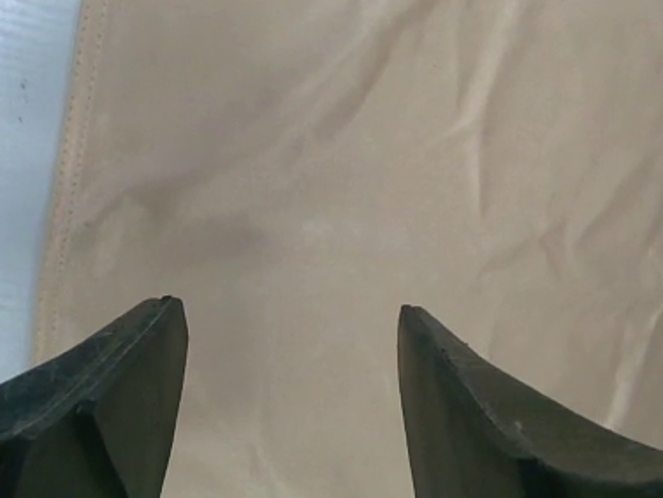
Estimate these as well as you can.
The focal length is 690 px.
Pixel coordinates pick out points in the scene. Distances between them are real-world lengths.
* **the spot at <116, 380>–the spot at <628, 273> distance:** 25.0 centimeters
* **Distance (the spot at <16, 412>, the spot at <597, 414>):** 27.9 centimeters
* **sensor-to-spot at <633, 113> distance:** 27.4 centimeters
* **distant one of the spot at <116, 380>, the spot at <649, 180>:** The spot at <649, 180>
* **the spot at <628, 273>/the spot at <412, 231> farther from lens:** The spot at <628, 273>
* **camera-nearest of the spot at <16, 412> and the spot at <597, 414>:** The spot at <16, 412>
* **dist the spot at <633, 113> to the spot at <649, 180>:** 3.0 centimeters
